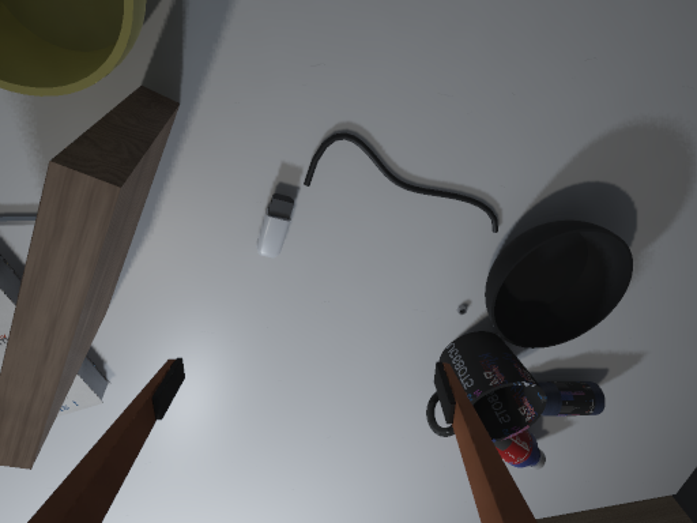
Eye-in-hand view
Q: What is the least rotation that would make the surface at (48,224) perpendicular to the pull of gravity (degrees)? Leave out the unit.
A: 0
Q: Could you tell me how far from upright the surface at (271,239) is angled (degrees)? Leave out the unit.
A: 89
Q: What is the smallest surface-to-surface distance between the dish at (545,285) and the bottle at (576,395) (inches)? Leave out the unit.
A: 4.0
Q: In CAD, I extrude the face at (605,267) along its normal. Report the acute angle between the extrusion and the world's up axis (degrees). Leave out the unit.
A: 65
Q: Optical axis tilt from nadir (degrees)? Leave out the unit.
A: 34
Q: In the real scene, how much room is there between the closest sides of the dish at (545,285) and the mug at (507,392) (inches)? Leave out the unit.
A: 0.7
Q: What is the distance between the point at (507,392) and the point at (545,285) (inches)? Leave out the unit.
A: 5.4
